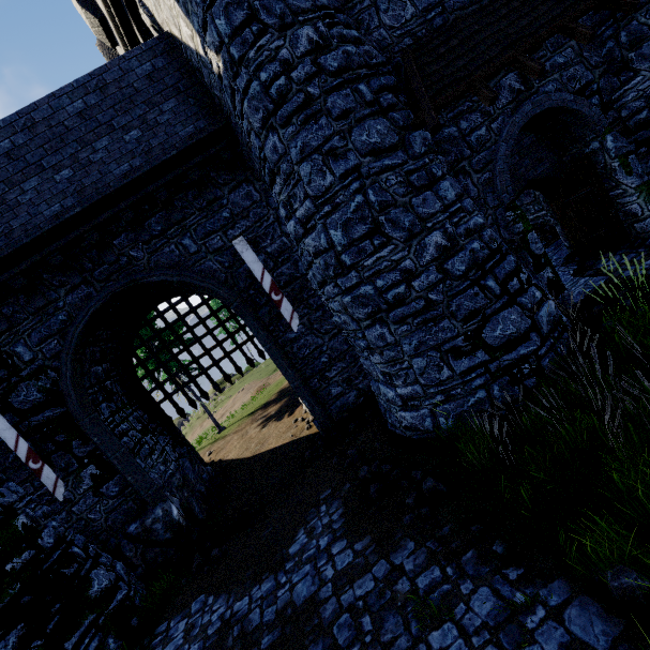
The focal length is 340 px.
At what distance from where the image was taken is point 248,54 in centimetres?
607

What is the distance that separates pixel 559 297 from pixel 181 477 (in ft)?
38.6

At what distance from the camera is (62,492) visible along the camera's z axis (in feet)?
25.9

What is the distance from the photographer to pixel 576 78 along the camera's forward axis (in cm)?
792

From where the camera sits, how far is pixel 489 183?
296 inches

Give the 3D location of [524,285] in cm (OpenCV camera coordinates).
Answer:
(384, -76, 670)

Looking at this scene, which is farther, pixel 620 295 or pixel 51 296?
pixel 51 296

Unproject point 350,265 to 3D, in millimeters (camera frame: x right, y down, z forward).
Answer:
(474, -1102, 6348)

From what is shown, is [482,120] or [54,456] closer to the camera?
[482,120]

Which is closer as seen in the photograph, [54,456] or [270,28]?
[270,28]

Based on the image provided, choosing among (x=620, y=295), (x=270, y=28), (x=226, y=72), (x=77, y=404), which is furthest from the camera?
(x=77, y=404)

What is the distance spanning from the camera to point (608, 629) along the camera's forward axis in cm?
310

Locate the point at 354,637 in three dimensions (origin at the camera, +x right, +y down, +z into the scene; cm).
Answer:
(38, 399, 432)

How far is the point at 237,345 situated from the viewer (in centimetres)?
1243

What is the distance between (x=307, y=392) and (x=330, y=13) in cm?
839

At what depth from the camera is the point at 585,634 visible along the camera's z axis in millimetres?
3158

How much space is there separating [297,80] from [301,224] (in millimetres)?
2385

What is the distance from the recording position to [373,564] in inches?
201

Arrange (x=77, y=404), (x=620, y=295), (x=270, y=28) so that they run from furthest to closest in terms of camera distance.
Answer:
1. (x=77, y=404)
2. (x=620, y=295)
3. (x=270, y=28)

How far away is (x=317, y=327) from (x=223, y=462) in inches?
319

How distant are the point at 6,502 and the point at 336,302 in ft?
25.0

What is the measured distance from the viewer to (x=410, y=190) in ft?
19.9

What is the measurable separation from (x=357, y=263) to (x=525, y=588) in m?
5.05
